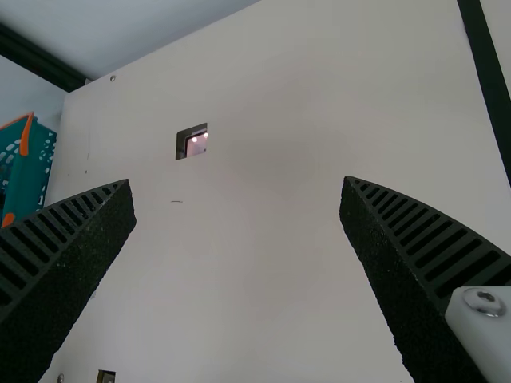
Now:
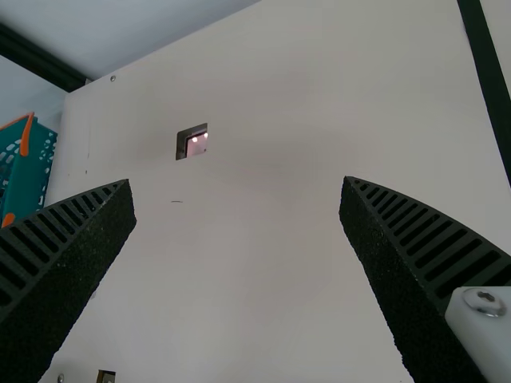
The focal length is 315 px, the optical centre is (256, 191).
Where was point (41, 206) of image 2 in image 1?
[41, 206]
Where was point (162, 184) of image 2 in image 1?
[162, 184]
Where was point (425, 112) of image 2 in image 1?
[424, 113]
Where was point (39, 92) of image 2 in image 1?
[39, 92]
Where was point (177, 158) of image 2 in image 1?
[177, 158]
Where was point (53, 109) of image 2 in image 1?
[53, 109]
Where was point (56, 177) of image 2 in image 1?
[56, 177]
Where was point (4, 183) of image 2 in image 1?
[4, 183]
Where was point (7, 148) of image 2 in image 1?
[7, 148]
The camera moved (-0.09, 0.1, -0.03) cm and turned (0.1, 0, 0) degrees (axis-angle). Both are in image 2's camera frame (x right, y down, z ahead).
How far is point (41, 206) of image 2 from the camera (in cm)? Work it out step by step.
Match in image 1: (41, 206)
Lens distortion: small
Corrected for the turn = (41, 206) rotated by (-0.1, 0, 0) degrees = (41, 207)
Shift in y = 207 - 206 = 1 px, too small to triangulate
Depth by eye ~ 65.7 cm
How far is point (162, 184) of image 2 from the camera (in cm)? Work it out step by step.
Match in image 1: (162, 184)
Lens distortion: small
Corrected for the turn = (162, 184) rotated by (-0.1, 0, 0) degrees = (162, 185)
Shift in y = 185 - 184 = 1 px, too small to triangulate
Depth by eye ~ 50.6 cm
